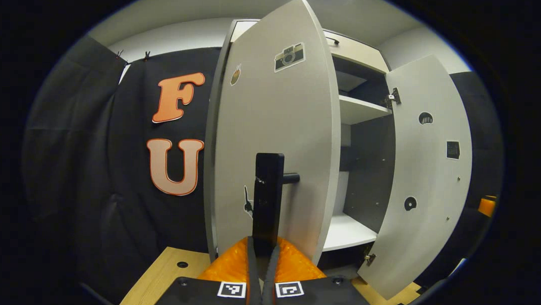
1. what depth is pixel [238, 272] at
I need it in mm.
Around 64mm
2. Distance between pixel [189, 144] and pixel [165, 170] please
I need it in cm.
Around 5.4cm
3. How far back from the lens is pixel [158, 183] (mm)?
Around 178mm
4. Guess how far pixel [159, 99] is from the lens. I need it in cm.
Around 17.7cm
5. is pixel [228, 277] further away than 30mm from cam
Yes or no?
Yes
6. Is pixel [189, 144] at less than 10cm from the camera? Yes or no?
No
